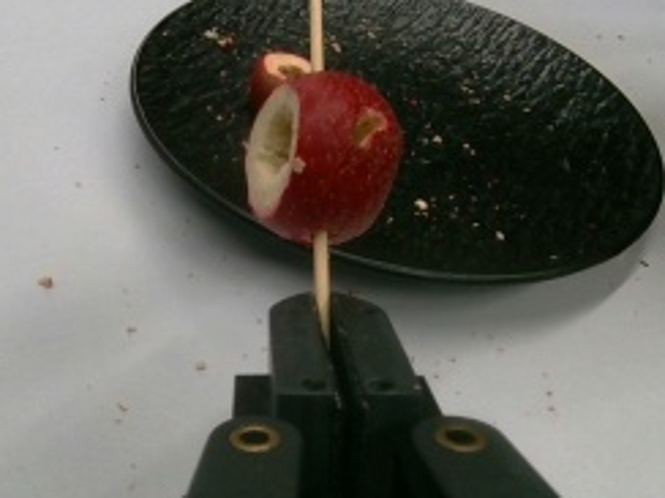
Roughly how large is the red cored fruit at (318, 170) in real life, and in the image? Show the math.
Real size ≈ 2.6 cm
Edges: (298, 241), (346, 74)
Size in the image = √((346 − 298)² + (241 − 74)²) = 174 px
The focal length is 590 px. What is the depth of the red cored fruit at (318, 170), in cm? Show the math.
Depth = focal length × real size ÷ size in the image = 590 × 2.6 ÷ 174 = 8.8 cm
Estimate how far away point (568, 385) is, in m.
0.18
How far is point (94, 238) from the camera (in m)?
0.20
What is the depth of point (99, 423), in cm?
15.5
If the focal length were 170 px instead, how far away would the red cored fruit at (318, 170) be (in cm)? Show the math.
Depth = focal length × real size ÷ size in the image = 170 × 2.6 ÷ 174 = 2.5 cm
